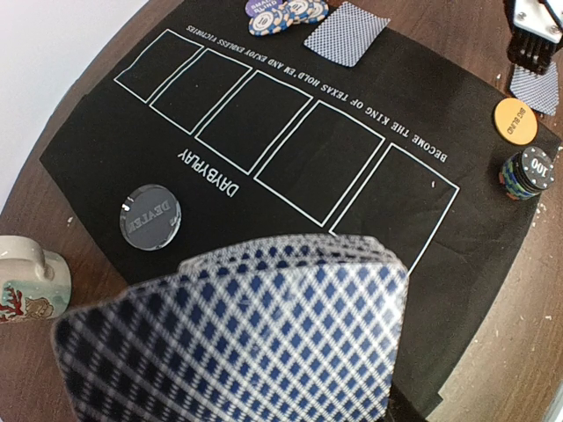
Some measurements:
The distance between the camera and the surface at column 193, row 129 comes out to 26.8 centimeters.
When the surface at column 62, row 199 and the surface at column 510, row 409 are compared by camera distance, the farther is the surface at column 62, row 199.
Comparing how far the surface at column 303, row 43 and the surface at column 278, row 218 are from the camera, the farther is the surface at column 303, row 43.
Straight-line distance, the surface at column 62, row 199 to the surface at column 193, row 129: 18.8 centimeters.
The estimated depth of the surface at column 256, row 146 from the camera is 25.5 centimeters.
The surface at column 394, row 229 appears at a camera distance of 22.2 centimeters.
